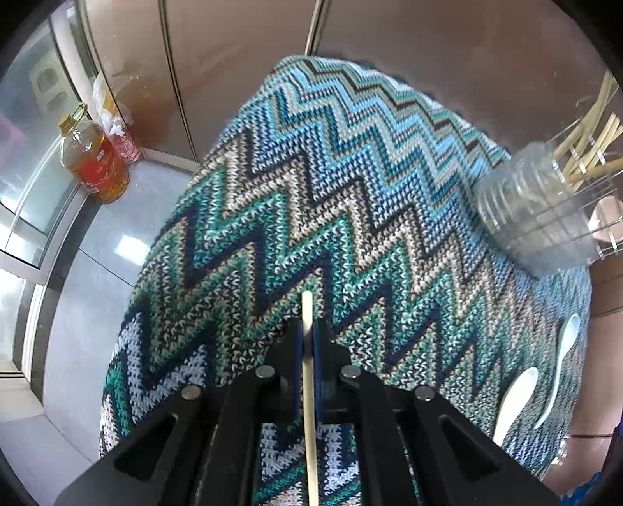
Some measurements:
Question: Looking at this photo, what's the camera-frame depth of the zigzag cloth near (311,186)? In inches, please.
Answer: Roughly 5.7in from the viewpoint.

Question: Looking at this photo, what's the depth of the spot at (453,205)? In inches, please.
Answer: Roughly 6.6in from the viewpoint.

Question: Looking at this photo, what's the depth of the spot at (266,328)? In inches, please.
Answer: Roughly 4.7in from the viewpoint.

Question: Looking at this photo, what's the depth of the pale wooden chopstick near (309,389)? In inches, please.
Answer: Roughly 4.4in from the viewpoint.

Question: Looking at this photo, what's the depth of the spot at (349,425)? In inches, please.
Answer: Roughly 4.4in from the viewpoint.

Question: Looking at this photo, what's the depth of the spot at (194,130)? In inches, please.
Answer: Roughly 17.1in from the viewpoint.

